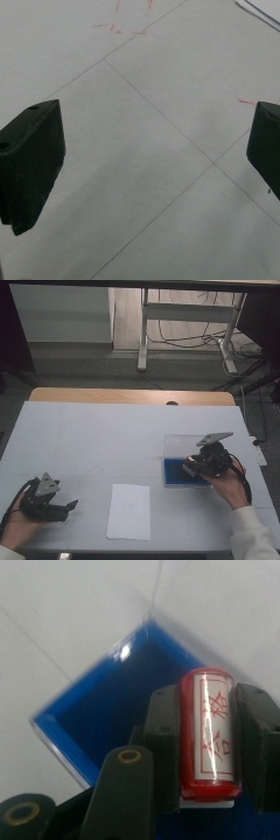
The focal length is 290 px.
Query: If I'm looking through this camera, how far away is point (213, 633)? Answer in mm.
Result: 177 mm.
Query: What distance is there between point (53, 598) and point (213, 633)? Answer in mm.
Result: 110 mm.
Query: how much farther is point (53, 598) compared to point (4, 758)
Answer in mm.
Result: 36 mm.
Query: What's the camera depth reading for point (175, 764)? Answer in mm.
Result: 78 mm.
